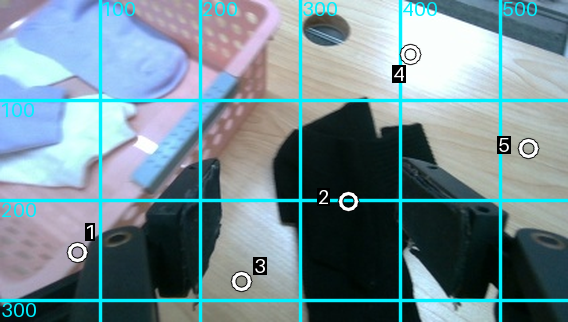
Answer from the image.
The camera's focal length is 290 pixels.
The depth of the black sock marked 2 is 19cm.
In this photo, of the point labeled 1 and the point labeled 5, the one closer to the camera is the point labeled 1.
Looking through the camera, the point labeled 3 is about 20cm away.
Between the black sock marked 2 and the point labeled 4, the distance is 19cm.
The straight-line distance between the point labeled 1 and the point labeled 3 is 10cm.
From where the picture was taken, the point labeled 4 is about 29cm away.
